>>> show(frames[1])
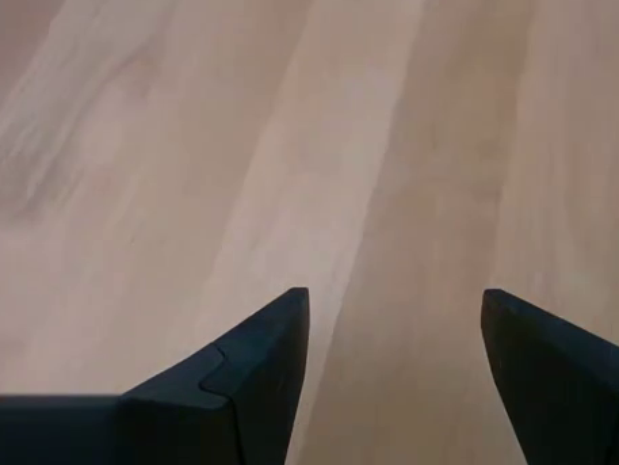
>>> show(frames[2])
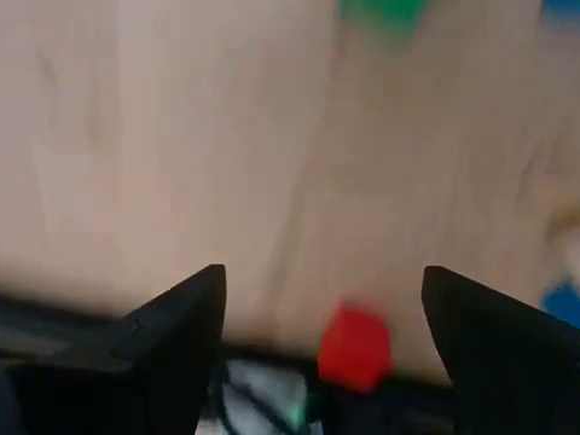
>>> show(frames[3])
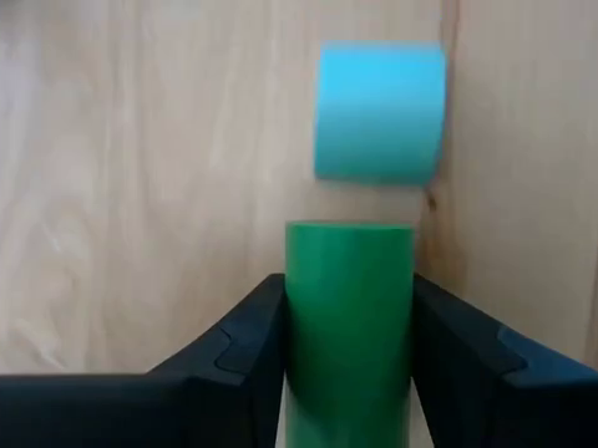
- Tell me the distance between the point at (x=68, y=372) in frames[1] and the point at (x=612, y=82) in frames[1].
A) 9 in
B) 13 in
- A) 9 in
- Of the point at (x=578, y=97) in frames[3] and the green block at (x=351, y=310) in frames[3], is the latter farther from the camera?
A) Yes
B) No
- B) No
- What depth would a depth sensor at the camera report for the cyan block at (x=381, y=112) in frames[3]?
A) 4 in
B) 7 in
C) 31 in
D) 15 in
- A) 4 in
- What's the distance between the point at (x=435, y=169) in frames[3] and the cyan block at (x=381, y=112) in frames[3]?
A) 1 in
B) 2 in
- A) 1 in
